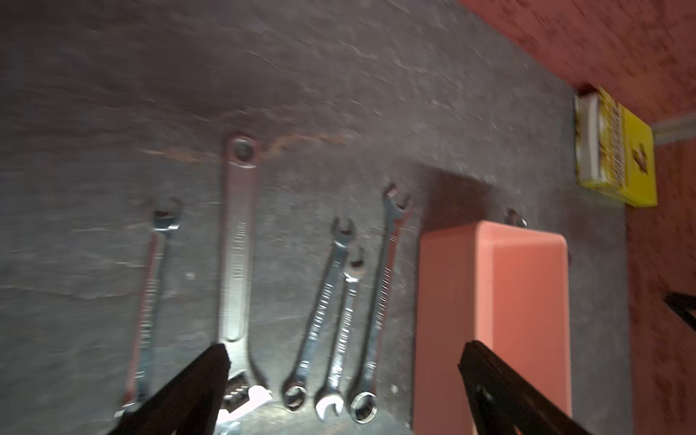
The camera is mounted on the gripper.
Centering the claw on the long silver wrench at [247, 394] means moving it 3.0 inches to the left and 4.6 inches down.
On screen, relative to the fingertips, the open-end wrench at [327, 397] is lower.
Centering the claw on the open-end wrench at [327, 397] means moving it 0.7 inches to the left and 6.3 inches down.
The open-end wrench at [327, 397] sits 9.0 inches from the camera.
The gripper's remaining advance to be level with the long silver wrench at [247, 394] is 2.0 inches.
